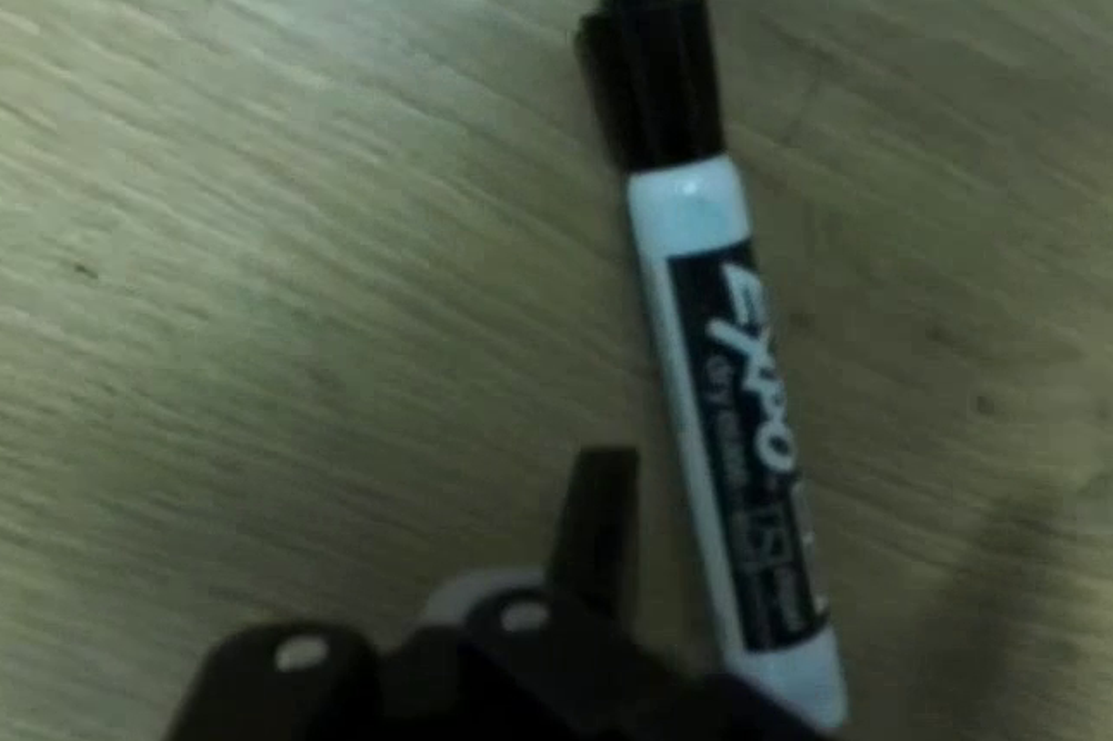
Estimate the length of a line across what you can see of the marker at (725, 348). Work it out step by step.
Physical size ≈ 1.8 cm
Edge pixels: (658, 362), (771, 339)
Apparent size = √((771 − 658)² + (362 − 339)²) = 115 px
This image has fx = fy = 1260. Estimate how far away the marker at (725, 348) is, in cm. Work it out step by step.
Distance from the camera = focal length × physical size / apparent size = 1260 × 1.8 / 115 = 19.7 cm
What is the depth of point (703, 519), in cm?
20.9
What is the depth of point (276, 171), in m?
0.194
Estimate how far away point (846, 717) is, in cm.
23.2
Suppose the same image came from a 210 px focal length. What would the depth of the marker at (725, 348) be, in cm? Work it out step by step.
Distance from the camera = focal length × physical size / apparent size = 210 × 1.8 / 115 = 3.3 cm
